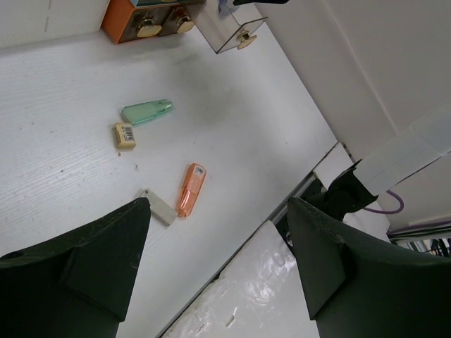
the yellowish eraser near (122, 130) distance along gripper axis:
18.8 cm.
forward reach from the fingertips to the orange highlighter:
17.6 cm.
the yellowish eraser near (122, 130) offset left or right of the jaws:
13.0 cm left.
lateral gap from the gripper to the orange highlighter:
4.0 cm left.
